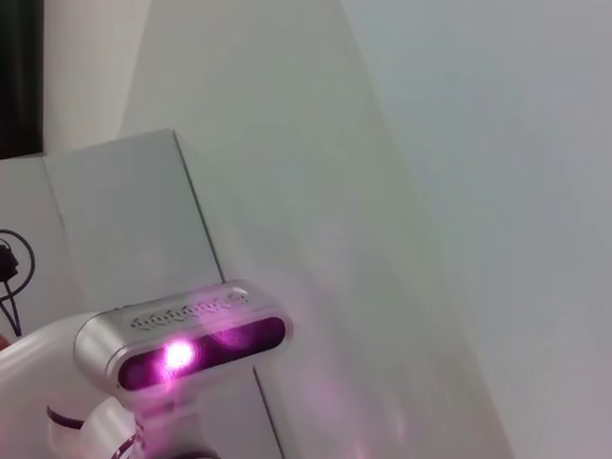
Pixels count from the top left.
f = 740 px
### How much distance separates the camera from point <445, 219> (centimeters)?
Approximately 85.1 centimeters

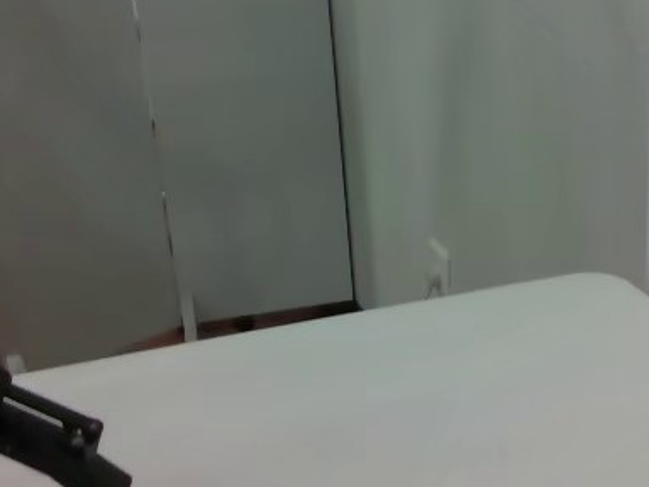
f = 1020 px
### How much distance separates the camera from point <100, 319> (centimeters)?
Approximately 204.7 centimeters

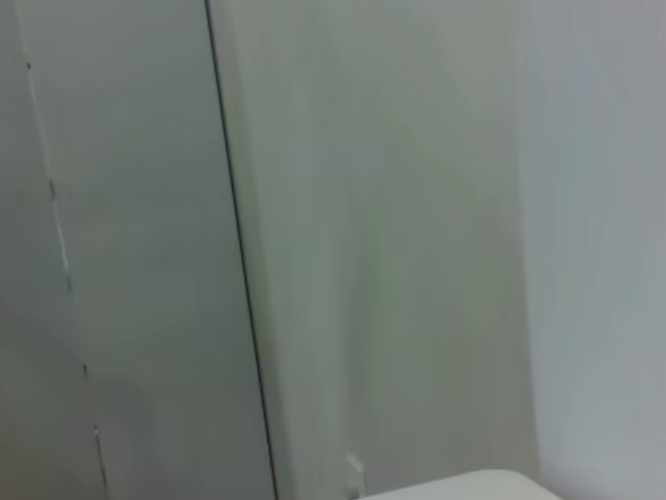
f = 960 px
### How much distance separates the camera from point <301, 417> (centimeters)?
Approximately 175.2 centimeters

